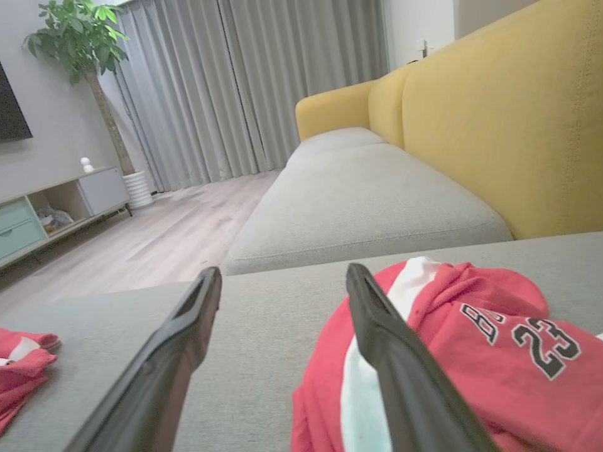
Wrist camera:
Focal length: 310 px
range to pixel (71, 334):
371 millimetres
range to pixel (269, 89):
3538 millimetres
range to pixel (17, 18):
2450 millimetres
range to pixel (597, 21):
426 millimetres
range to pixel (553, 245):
371 millimetres
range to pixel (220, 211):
2411 millimetres
